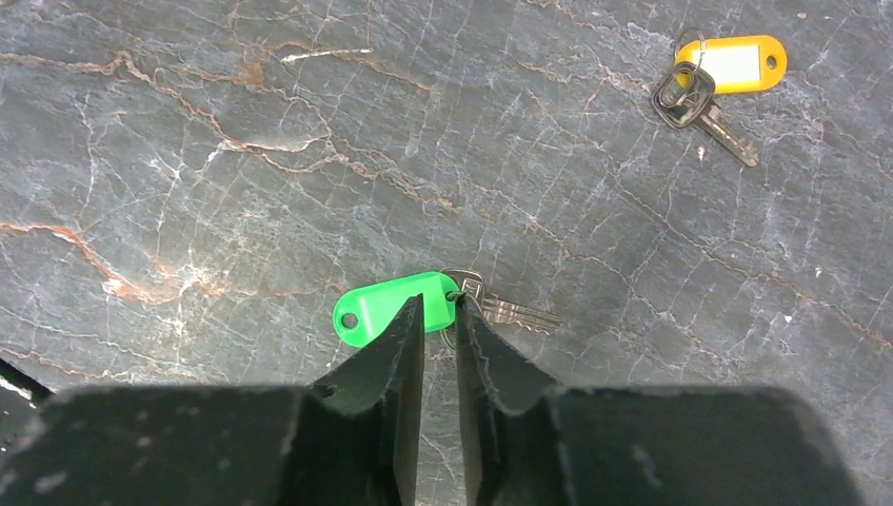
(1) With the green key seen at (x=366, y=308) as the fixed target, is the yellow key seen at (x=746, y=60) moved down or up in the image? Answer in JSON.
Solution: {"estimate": "down"}
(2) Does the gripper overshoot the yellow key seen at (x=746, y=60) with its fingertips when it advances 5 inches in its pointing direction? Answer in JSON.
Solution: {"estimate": true}
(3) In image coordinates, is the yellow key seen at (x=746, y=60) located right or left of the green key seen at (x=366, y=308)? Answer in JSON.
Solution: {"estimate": "right"}
